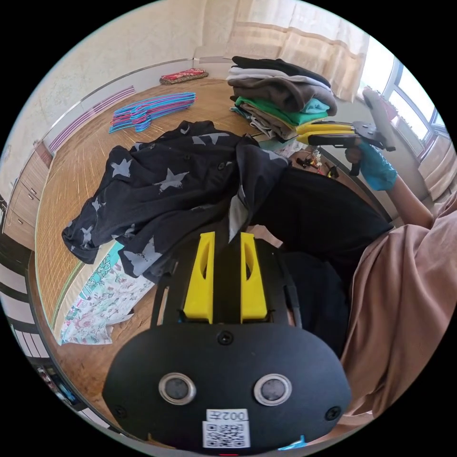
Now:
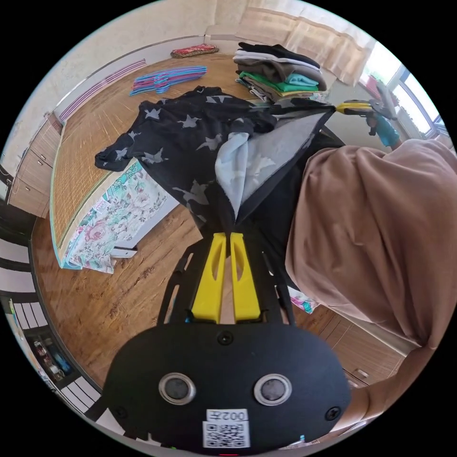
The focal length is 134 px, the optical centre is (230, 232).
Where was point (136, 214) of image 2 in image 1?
[125, 297]
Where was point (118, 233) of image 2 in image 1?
[109, 316]
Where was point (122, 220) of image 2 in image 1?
[110, 306]
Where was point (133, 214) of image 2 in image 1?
[121, 299]
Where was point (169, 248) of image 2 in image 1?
hidden
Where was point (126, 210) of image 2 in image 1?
[112, 298]
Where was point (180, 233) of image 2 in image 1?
hidden
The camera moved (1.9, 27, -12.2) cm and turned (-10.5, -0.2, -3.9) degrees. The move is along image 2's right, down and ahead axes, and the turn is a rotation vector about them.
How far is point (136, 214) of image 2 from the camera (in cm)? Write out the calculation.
Same point in image 1: (125, 297)
Lens distortion: too large to triangulate
Depth by eye: about 61.7 cm
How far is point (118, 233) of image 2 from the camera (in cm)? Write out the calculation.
Same point in image 1: (109, 316)
Lens distortion: too large to triangulate
Depth by eye: about 58.2 cm
